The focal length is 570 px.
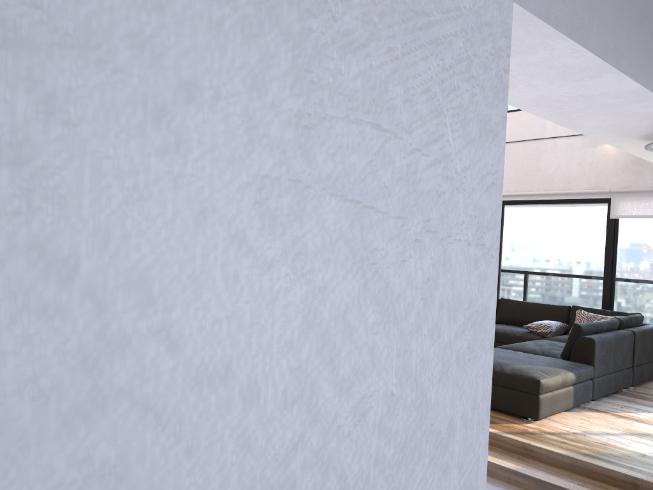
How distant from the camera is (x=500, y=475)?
3.72m

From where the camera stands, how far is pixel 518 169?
7940mm

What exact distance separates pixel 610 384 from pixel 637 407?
1.10 feet

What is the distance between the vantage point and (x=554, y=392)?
4.48 meters

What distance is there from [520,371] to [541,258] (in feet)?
11.9

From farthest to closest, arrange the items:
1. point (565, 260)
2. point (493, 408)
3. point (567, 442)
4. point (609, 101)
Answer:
1. point (565, 260)
2. point (493, 408)
3. point (567, 442)
4. point (609, 101)

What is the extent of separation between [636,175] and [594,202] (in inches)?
23.2

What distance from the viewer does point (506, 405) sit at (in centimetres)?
450

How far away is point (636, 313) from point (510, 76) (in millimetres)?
4993

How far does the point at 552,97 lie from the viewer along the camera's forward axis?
2721 mm

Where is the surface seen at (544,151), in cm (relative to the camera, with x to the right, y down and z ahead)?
(295, -139, 767)

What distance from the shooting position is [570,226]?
24.5 feet

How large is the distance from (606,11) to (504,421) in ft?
10.3

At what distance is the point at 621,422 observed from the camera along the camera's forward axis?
448cm

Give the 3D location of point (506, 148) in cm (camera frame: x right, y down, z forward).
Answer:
(257, -150, 810)

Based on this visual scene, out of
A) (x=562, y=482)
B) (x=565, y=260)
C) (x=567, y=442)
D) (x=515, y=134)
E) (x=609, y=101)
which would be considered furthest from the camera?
(x=515, y=134)

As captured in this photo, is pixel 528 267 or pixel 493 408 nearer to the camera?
pixel 493 408

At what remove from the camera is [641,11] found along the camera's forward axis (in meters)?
2.42

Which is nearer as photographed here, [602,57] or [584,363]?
[602,57]

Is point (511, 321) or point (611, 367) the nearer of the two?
point (611, 367)

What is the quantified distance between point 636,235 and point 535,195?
1.38 metres

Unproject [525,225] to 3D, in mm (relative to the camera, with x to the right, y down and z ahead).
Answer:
(2796, -395, 7934)

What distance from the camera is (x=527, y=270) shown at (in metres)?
7.89
